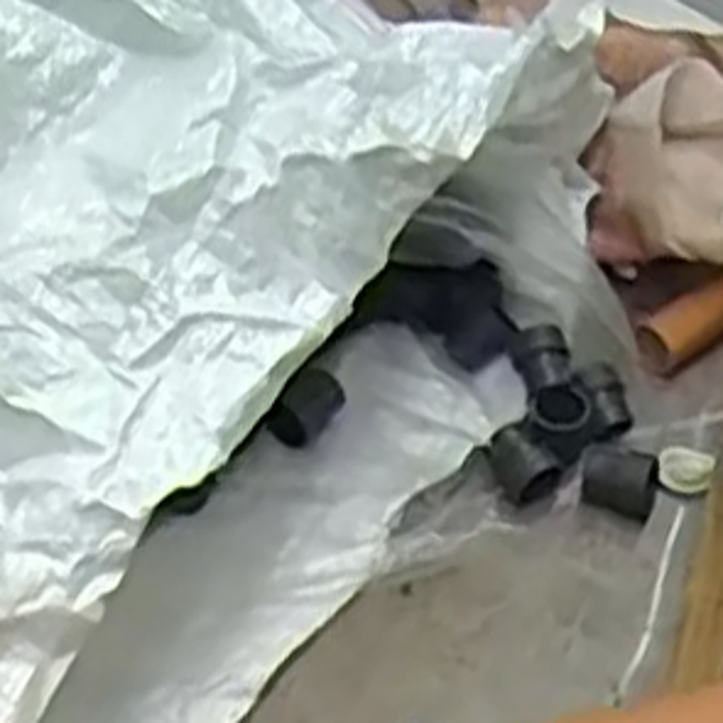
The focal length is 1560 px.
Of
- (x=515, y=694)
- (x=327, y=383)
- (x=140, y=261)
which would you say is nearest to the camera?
(x=140, y=261)

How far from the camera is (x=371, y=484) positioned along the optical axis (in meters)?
0.536

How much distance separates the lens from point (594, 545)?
53.3 cm

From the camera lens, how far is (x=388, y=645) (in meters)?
0.503

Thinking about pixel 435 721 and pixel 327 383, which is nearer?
pixel 435 721

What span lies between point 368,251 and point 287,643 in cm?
13.1

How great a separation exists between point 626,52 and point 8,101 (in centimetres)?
24.4

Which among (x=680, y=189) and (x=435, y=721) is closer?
(x=435, y=721)

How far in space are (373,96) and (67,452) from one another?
0.455ft

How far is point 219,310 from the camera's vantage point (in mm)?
439

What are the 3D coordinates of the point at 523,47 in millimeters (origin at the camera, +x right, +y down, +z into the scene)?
(48, -94, 463)

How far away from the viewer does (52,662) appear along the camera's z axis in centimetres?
41.4

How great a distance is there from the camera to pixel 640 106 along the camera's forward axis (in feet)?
1.849

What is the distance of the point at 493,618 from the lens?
0.509 metres

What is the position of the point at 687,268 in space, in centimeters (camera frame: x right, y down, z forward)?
(12.5, -3.6, 59.0)

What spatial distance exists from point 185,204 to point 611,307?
0.169m

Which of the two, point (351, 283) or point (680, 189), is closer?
point (351, 283)

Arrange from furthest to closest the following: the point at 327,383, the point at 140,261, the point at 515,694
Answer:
the point at 327,383 → the point at 515,694 → the point at 140,261

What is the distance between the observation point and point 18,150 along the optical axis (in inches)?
18.75

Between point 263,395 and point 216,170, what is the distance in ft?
0.221

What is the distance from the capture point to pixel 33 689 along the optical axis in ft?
1.348

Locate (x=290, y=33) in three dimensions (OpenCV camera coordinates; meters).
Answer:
(-0.023, -0.107, 0.510)

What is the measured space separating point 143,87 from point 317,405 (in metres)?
0.127
